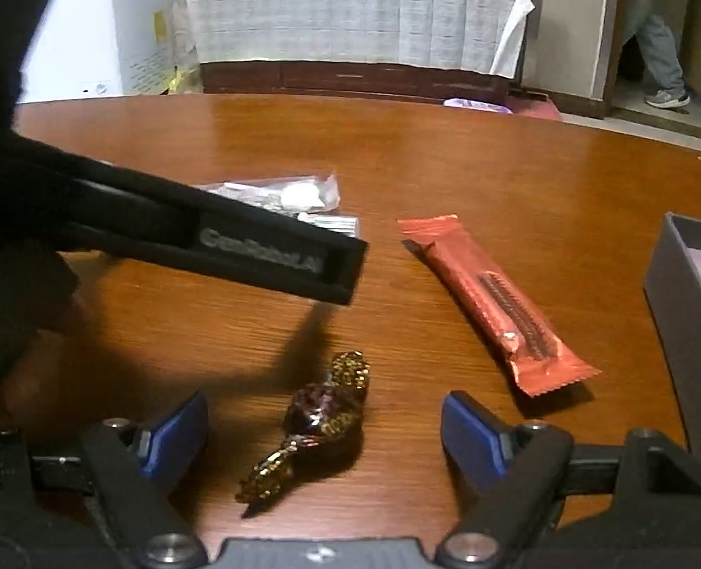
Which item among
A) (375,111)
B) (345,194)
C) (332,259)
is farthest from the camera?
(375,111)

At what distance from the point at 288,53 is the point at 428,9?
541mm

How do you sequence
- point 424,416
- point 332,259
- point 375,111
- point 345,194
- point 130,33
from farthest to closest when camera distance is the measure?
1. point 130,33
2. point 375,111
3. point 345,194
4. point 424,416
5. point 332,259

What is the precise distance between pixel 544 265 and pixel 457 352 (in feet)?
0.297

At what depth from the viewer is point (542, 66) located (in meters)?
1.989

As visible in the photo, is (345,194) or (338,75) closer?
(345,194)

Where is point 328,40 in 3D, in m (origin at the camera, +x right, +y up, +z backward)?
(-0.069, 0.877, -1.697)

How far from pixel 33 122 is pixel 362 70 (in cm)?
150.1

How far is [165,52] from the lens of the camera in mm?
1989

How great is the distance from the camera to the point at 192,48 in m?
2.104

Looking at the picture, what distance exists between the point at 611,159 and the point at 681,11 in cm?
353.2

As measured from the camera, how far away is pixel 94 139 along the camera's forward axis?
396 millimetres

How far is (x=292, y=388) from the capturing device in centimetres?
19.8

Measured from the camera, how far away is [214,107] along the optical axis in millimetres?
450

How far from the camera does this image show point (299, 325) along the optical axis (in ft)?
0.747

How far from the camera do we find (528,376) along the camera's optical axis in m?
0.184

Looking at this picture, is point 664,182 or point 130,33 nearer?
point 664,182

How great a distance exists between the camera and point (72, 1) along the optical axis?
1.435 m

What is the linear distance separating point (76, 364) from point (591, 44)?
2324 millimetres

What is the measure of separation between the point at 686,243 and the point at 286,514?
9.15 inches

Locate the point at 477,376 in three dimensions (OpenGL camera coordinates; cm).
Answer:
(5.2, -3.8, -20.4)

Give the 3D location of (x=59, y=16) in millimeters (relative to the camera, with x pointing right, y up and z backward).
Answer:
(-1056, 990, -1469)

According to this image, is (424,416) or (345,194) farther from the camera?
(345,194)
